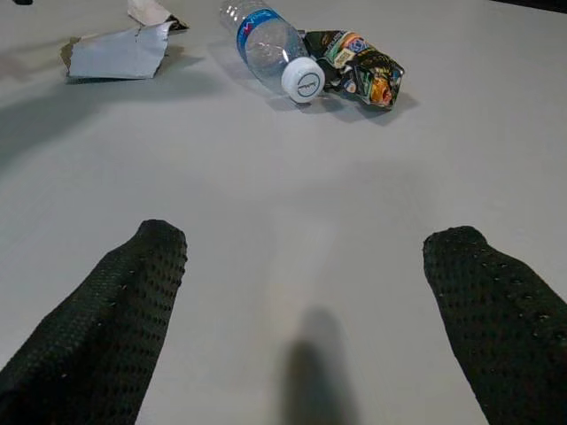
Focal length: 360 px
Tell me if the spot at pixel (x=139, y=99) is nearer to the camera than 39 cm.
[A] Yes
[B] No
A
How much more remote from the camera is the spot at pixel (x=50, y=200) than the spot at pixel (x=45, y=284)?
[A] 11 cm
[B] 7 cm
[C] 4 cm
C
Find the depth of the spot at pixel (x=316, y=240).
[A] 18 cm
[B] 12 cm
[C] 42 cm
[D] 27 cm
A
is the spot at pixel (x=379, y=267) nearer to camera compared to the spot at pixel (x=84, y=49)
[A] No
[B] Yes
B
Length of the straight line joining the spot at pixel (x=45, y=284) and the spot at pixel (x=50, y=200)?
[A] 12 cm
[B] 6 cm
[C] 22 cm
B
